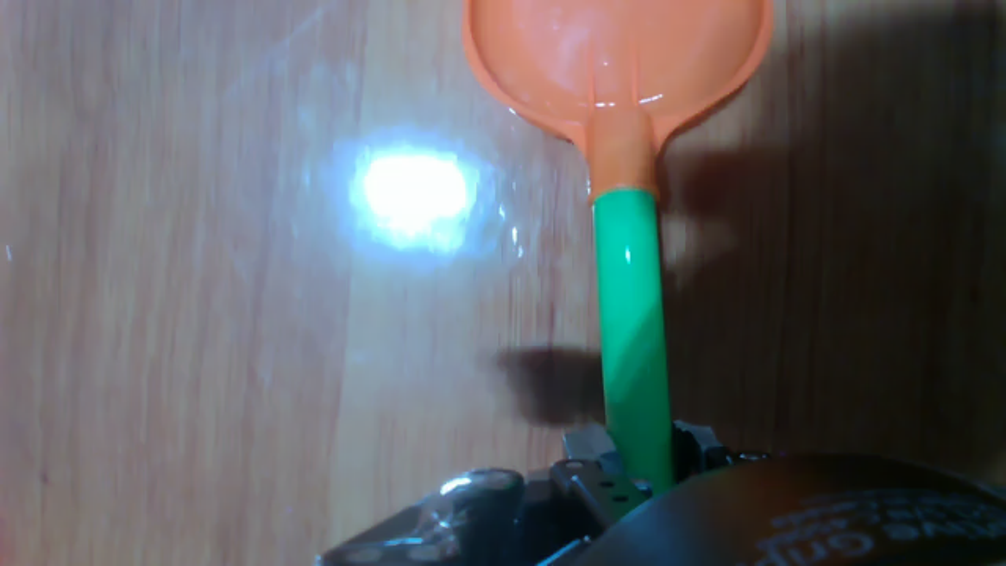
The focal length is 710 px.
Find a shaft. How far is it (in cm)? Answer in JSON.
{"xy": [632, 321], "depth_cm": 17.9}
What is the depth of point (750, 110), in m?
0.263
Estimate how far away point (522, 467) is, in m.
0.288
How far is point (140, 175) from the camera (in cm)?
27.6
